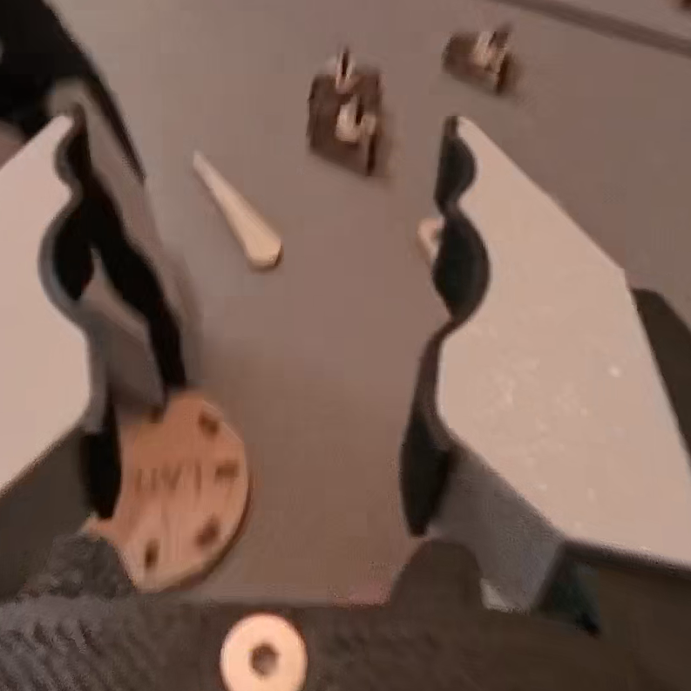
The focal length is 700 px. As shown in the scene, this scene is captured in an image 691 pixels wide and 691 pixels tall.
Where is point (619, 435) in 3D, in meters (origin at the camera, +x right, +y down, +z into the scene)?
(0.027, 0.007, 0.078)

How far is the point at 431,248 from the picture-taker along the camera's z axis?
24.7 cm

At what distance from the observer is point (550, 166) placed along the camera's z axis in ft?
0.904

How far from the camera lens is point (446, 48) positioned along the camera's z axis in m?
0.298

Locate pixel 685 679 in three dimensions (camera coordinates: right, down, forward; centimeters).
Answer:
(2.5, 2.3, 6.3)

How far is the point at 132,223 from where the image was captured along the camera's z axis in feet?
0.661

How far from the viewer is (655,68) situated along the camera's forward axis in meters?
0.310

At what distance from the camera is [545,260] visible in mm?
96

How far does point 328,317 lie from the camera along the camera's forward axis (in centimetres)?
23.5

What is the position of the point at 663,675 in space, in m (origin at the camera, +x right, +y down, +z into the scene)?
(0.023, 0.023, 0.063)

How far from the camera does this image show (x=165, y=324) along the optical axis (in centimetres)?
20.4

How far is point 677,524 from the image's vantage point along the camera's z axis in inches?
2.83
